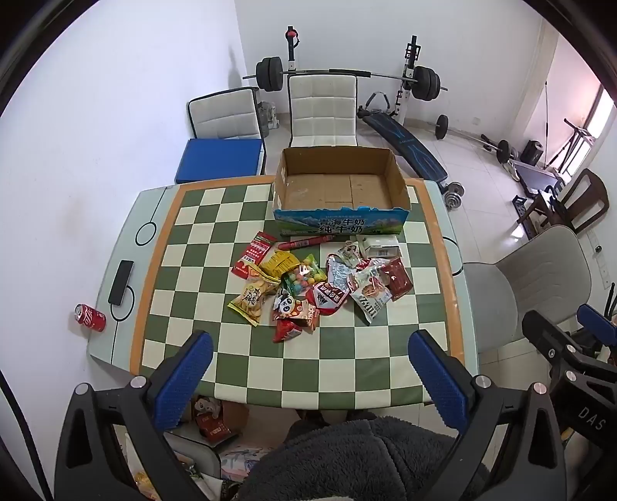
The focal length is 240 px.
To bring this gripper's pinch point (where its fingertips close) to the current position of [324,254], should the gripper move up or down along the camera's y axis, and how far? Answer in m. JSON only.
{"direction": "up", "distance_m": 0.056}

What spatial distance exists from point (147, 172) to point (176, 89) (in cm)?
49.2

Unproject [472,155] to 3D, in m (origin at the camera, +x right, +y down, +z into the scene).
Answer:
(1.735, -1.146, 1.910)

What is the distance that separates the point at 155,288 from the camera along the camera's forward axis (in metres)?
0.572

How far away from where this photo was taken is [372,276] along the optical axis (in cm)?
54.8

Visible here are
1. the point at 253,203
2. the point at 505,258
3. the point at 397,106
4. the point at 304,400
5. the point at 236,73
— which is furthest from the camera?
the point at 397,106

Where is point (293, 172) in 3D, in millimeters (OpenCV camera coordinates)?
(-54, -289, 719)

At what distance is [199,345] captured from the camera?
0.103m

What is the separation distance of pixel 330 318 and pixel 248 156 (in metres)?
0.972

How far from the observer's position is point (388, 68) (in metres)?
1.505

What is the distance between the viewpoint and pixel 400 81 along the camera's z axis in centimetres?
160.0

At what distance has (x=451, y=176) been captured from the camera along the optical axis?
1.735 m

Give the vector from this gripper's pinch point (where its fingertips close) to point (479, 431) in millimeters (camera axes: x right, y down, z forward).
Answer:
(54, 18, -85)

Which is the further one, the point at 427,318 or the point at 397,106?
the point at 397,106

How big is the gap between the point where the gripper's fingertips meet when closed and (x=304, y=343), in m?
0.398

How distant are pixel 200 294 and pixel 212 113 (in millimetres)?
1058

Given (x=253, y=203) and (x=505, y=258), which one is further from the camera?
(x=505, y=258)

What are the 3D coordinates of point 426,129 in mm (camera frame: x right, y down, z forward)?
(1292, -1483, 2094)

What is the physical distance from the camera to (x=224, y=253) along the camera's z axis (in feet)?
2.017

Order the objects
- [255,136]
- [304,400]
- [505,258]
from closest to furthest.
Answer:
[304,400] < [505,258] < [255,136]

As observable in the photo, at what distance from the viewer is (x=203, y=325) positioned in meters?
0.525

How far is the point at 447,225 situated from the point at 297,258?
1.524 ft

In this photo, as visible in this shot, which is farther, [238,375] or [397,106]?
[397,106]

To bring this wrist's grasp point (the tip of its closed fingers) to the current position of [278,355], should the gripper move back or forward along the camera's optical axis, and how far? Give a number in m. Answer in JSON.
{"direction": "forward", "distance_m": 0.360}

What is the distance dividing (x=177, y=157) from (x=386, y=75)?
171.6 cm

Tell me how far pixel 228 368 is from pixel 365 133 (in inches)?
90.22

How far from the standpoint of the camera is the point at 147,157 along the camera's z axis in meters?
0.774
